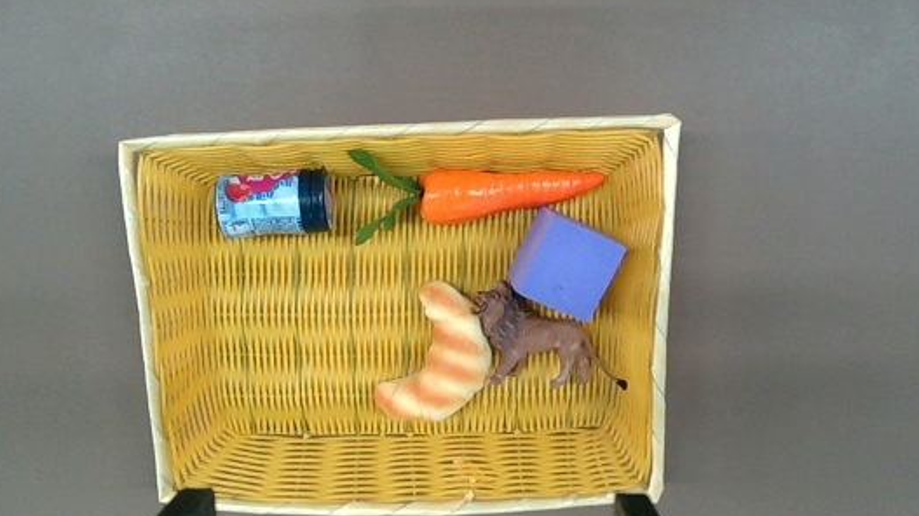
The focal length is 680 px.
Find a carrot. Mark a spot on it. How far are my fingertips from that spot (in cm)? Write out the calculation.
Where the fingertips would meet: pixel (421, 508), depth ≈ 16.4 cm
Carrot: pixel (452, 197), depth ≈ 49.8 cm
Ahead = object depth - fingertip depth = 49.8 - 16.4 = 33.4 cm
Right of the fingertips ≈ 0.1 cm
Down from the fingertips ≈ -10.7 cm
Distance = √(ahead² + right² + down²) = √(33.4² + 0.1² + (-10.7)²) = 35.1 cm
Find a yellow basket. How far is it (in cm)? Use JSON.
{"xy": [271, 333], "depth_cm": 54.9}
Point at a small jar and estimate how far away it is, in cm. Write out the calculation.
Location: (274, 203)
Edges: (215, 205), (332, 199)
Apparent size = √((332 - 215)² + (205 - 199)²) = 117 px
Physical size ≈ 8.3 cm
Distance from the camera = focal length × physical size / apparent size = 680 × 8.3 / 117 = 48.2 cm
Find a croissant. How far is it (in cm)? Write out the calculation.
Location: (459, 356)
Edges: (415, 418), (467, 301)
Apparent size = √((467 - 415)² + (418 - 301)²) = 128 px
Physical size ≈ 10.2 cm
Distance from the camera = focal length × physical size / apparent size = 680 × 10.2 / 128 = 54.2 cm
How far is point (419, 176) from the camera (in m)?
0.522
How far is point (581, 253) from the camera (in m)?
0.479
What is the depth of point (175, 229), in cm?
50.7
